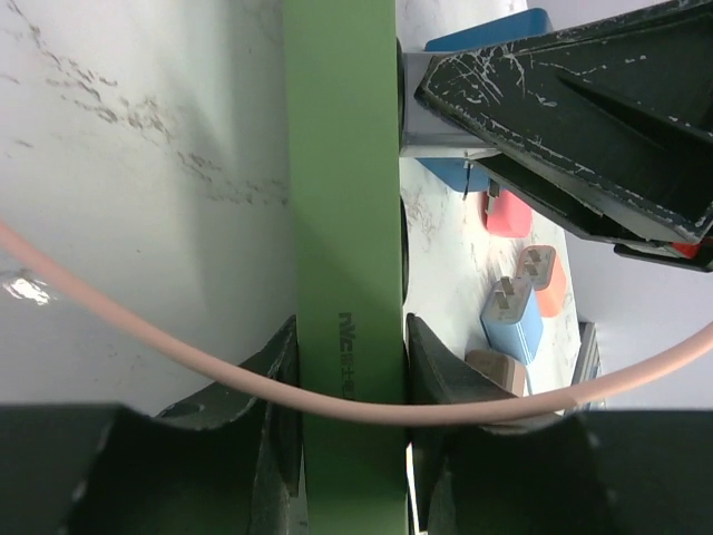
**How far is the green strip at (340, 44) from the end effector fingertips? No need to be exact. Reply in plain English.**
About 86 millimeters straight-line.

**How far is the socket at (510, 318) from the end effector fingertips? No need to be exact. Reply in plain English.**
About 158 millimeters straight-line.

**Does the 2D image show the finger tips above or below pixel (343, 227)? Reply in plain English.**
In the 2D image, the finger tips are below pixel (343, 227).

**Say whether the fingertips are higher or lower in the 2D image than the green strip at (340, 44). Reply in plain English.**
In the 2D image, the fingertips appear lower than the green strip at (340, 44).

